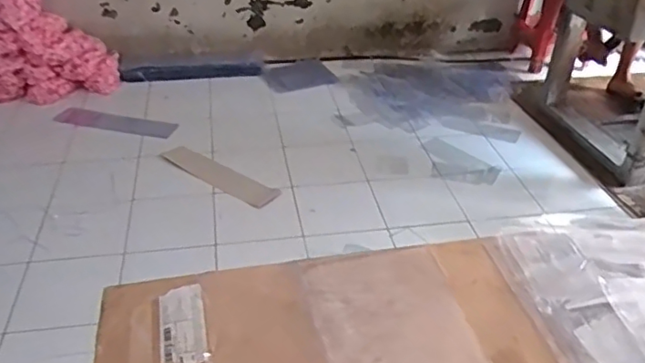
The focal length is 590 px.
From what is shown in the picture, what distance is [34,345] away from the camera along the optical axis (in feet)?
5.18

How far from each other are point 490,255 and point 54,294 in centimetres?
148.3

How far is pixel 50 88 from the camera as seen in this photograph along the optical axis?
2.60 m

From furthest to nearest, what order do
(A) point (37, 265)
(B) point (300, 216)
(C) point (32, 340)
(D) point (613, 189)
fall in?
(D) point (613, 189) → (B) point (300, 216) → (A) point (37, 265) → (C) point (32, 340)

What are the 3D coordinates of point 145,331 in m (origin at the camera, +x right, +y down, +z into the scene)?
(-0.158, 0.134, 0.526)

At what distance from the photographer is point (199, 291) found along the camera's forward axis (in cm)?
56.7

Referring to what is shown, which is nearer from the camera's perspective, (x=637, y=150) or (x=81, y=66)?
(x=637, y=150)

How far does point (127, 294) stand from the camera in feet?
1.85

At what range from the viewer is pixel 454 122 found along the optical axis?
2751 mm

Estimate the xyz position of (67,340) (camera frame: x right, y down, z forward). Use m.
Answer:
(-0.695, 0.434, 1.601)

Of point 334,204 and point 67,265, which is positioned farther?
point 334,204

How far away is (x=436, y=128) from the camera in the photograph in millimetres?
2677

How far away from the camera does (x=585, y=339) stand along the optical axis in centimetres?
50.7

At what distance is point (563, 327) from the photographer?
52.0cm

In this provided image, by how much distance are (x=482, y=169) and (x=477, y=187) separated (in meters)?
0.13

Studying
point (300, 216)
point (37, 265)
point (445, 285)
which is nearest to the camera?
point (445, 285)

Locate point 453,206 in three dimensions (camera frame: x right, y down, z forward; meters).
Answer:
(0.484, 0.093, 2.200)

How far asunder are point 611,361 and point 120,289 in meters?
0.44

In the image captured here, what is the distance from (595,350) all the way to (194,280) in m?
0.37

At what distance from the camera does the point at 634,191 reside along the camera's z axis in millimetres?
2362

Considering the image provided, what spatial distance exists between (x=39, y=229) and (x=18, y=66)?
0.94 meters

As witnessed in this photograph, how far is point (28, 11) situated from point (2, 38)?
6.41 inches

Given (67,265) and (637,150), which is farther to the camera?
(637,150)
